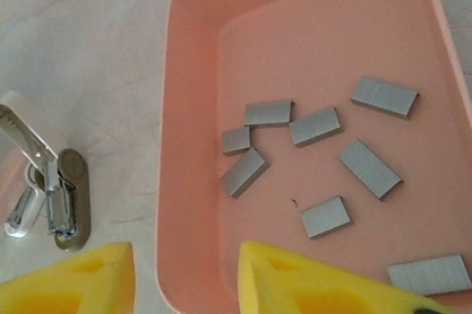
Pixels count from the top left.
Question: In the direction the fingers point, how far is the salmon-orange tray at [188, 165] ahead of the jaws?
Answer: 4.8in.

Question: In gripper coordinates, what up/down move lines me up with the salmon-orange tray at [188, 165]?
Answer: Down 2.3in.

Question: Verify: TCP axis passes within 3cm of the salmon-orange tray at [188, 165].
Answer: No.

